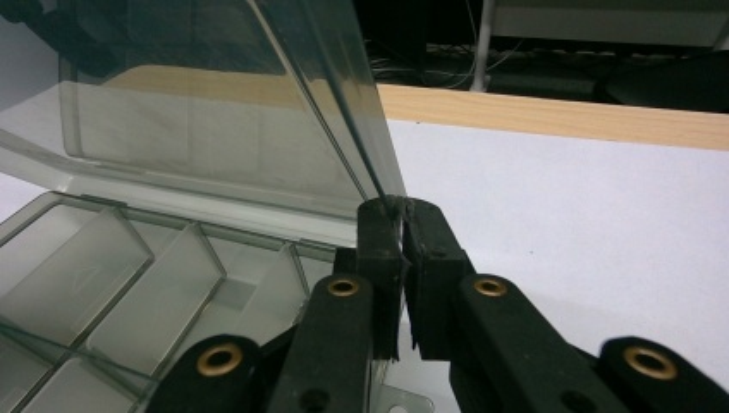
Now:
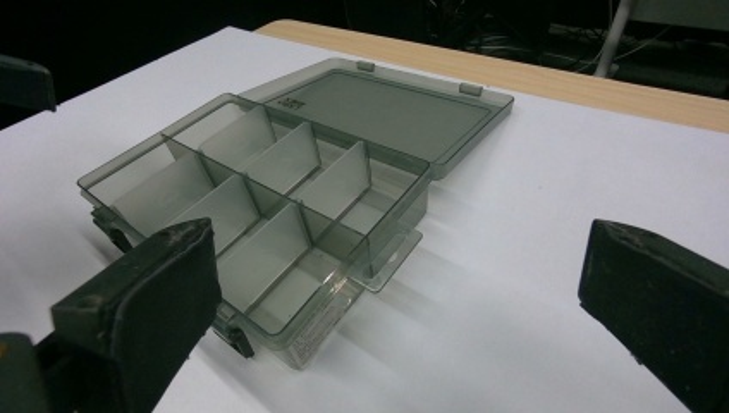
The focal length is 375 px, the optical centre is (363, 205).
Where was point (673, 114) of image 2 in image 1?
[610, 127]
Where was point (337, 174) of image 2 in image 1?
[260, 309]
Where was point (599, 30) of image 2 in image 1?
[466, 45]
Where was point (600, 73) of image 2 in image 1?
[478, 85]
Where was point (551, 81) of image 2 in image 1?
[476, 106]
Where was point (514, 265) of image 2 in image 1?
hidden
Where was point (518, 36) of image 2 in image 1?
[398, 58]
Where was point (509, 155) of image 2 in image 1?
[476, 211]
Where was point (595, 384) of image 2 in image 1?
out of view
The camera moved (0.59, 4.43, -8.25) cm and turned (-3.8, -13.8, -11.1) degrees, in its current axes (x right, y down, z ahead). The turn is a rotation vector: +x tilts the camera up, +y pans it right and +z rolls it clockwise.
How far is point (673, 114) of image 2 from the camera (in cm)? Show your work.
Match in image 1: (610, 127)
Lens distortion: small
With the camera's turn undone = (610, 127) rotated by (3.8, 13.8, 11.1) degrees = (790, 151)
Disparity in x = 790 - 673 = 117 px
Pixels from centre = 790 - 363 = 427 px
Depth = (focal length × move right - pixels from centre × move ahead) / disparity = (375 × 0.59 - 427 × (-8.25)) / 117 = (221.25 - (-3522.75)) / 117 = 3744 / 117 = 32.0 cm
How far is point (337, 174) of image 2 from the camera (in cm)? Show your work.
Match in image 1: (260, 309)
Lens distortion: small
With the camera's turn undone = (260, 309) rotated by (3.8, 13.8, 11.1) degrees = (338, 267)
Disparity in y = 267 - 174 = 93 px
Pixels from centre = 267 - 205 = 62 px
Depth = (focal length × move down - pixels from centre × move ahead) / disparity = (375 × 4.43 - 62 × (-8.25)) / 93 = (1661.25 - (-511.5)) / 93 = 2172.75 / 93 = 23.4 cm
